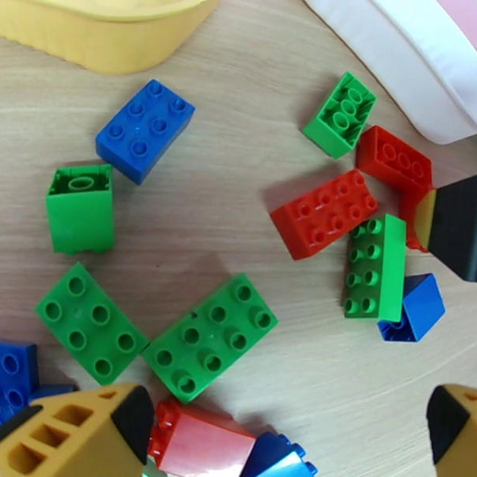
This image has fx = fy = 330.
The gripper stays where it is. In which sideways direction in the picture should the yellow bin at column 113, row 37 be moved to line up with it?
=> right
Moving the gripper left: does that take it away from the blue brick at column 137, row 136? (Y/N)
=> N
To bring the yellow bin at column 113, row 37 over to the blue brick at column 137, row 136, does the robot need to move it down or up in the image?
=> down
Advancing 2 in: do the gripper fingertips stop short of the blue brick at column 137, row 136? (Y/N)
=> Y
